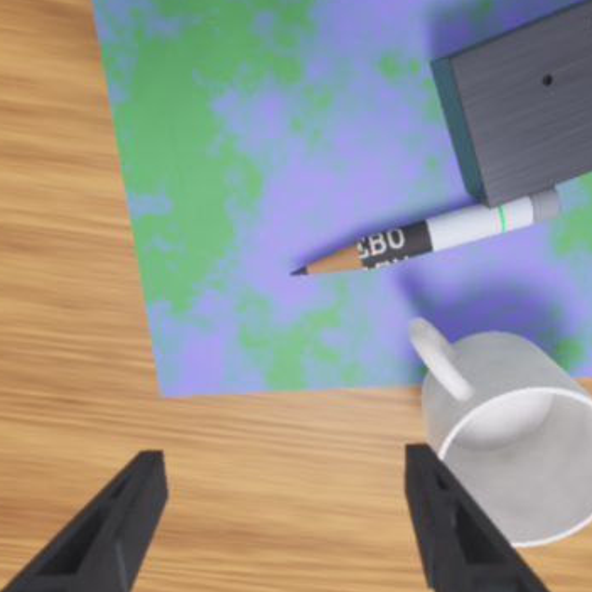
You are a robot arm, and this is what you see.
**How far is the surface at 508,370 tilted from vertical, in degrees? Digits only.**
4

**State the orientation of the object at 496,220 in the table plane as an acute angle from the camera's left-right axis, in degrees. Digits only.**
17

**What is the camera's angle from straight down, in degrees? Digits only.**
19

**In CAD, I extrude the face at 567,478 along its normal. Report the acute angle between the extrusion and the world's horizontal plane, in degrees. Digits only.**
4

